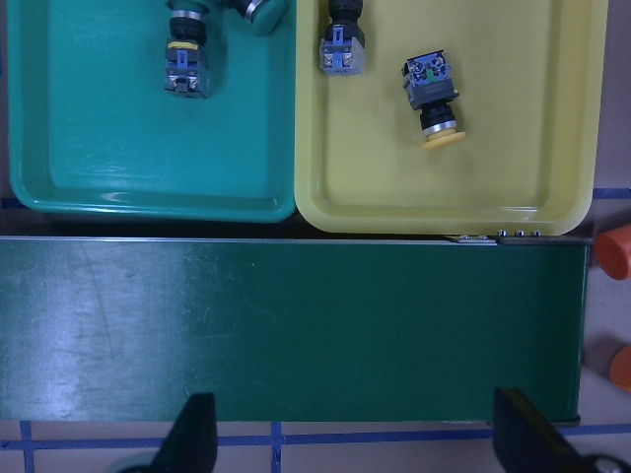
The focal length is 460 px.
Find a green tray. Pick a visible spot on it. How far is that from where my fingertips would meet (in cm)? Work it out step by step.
Where the fingertips would meet: pixel (351, 401), depth: about 16.0 cm
Green tray: pixel (104, 142), depth: about 41.4 cm
Ahead = object depth - fingertip depth = 41.4 - 16.0 = 25.4 cm
Right of the fingertips: about -20.5 cm
Down from the fingertips: about -14.3 cm
Straight-line distance = sqrt(ahead^2 + right^2 + down^2) = sqrt(25.4^2 + (-20.5)^2 + (-14.3)^2) = 35.6 cm
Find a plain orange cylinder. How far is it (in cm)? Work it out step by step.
Pixel: (612, 243)
Opposite edges: (612, 231), (612, 277)
Span in pixels = 277 - 231 = 46 px
True span: about 4.4 cm
Distance from the camera = focal length * true span / span in pixels = 460 * 4.4 / 46 = 44.0 cm
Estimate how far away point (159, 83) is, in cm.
41.1
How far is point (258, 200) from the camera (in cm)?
42.1
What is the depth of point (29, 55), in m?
0.390
